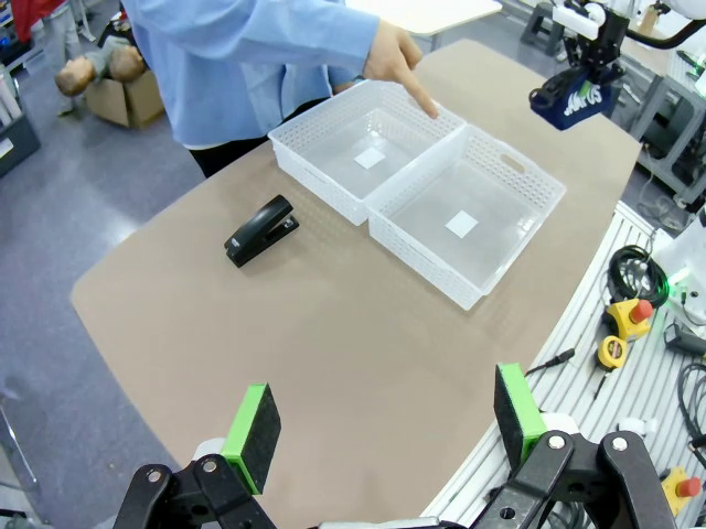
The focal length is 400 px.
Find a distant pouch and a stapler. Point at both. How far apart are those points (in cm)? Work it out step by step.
Distant pouch: at (571, 95), depth ≈ 54.8 cm
Stapler: at (261, 229), depth ≈ 56.1 cm
Gap across the image ≈ 54.2 cm
Depth gap = 56.1 - 54.8 = 1.3 cm
Total distance = √(gap across the image² + depth gap²) = √(54.2² + 1.3²) = 54.2 cm
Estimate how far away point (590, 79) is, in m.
0.539
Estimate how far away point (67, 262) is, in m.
1.587
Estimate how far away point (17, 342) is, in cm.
135.5
